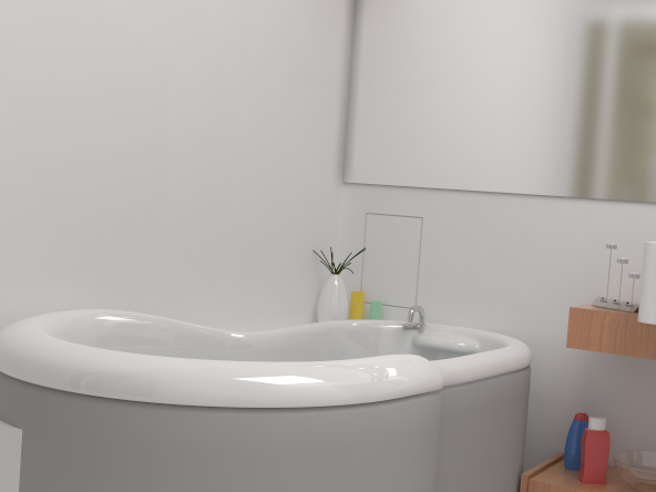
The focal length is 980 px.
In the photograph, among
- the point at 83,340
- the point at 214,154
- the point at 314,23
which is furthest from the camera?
the point at 314,23

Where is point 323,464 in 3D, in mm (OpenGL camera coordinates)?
(-9, -416, -1868)

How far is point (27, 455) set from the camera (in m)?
1.92

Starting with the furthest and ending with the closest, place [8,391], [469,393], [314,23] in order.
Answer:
1. [314,23]
2. [469,393]
3. [8,391]

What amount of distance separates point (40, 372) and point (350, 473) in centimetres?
62

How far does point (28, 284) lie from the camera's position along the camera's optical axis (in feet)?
8.20

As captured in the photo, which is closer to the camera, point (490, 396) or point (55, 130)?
point (55, 130)

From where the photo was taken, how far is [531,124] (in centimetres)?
330

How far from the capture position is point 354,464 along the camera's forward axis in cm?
191

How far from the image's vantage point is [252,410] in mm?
1823

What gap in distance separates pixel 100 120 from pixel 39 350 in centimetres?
89

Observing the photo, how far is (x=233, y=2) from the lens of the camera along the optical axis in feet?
10.1

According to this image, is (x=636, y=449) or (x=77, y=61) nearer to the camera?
(x=77, y=61)

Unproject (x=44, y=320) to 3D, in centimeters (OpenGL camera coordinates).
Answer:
(-64, -17, -230)

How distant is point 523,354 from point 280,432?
1303mm

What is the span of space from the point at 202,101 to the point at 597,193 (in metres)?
1.30

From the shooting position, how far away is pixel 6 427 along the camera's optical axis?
1.96 meters

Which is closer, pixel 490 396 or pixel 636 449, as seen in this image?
pixel 490 396

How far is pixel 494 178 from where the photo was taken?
3.37 metres

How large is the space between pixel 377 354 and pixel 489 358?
68 centimetres

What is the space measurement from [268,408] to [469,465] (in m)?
1.02

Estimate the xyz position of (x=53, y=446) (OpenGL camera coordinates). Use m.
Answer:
(-0.51, -0.37, -1.88)

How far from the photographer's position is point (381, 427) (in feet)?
6.39
